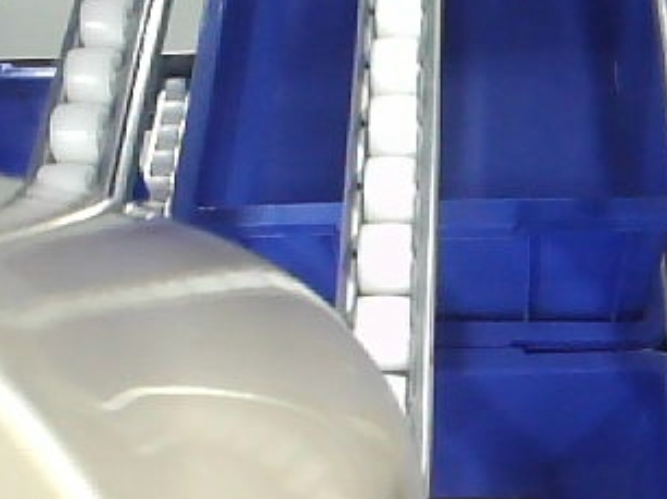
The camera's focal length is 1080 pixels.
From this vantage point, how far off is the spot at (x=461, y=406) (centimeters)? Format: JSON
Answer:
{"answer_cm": 82.6}
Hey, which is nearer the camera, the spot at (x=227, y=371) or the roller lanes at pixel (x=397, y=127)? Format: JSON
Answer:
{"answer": "spot at (x=227, y=371)"}
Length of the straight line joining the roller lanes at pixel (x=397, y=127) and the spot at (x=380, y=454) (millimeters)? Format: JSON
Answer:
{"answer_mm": 385}
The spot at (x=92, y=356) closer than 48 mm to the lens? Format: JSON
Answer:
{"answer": false}
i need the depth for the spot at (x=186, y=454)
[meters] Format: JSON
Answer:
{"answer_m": 0.080}
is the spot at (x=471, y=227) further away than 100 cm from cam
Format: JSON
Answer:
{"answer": false}
